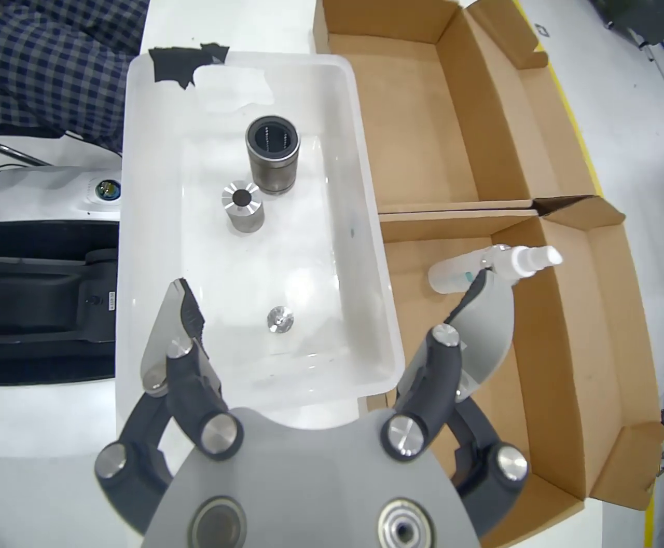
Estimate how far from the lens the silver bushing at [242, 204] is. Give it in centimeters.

From the viewpoint of this photo, the silver bushing at [242, 204] is 23.2 cm away.

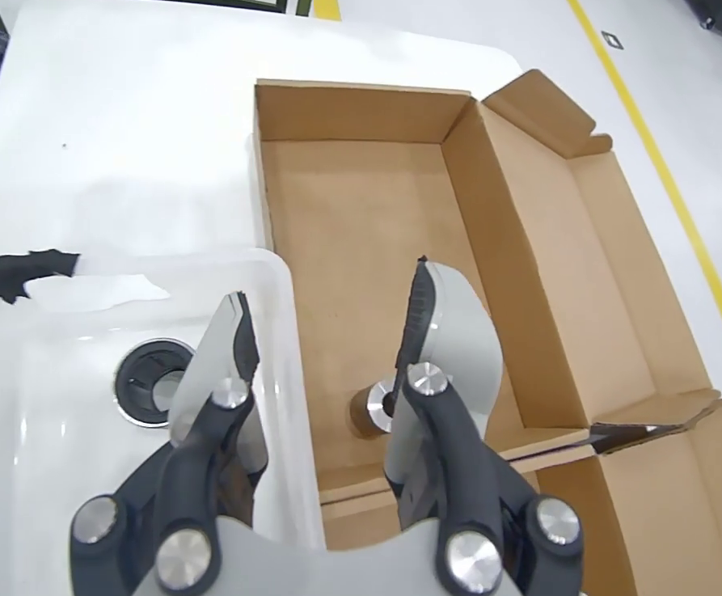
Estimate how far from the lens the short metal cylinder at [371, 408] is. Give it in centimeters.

From the viewpoint of this photo, the short metal cylinder at [371, 408] is 26.1 cm away.

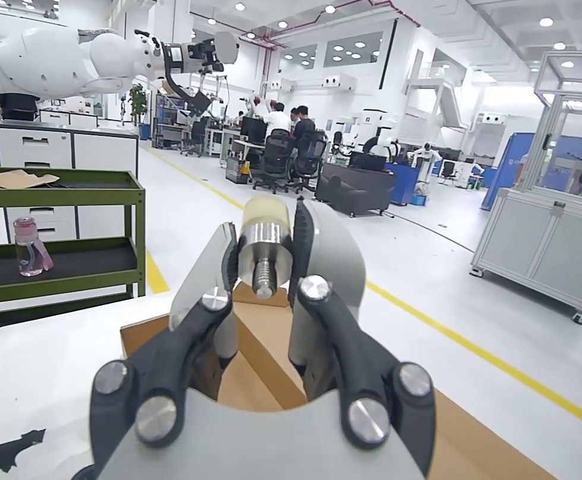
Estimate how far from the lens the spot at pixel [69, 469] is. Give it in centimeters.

From the viewpoint of this photo, the spot at pixel [69, 469] is 34.9 cm away.

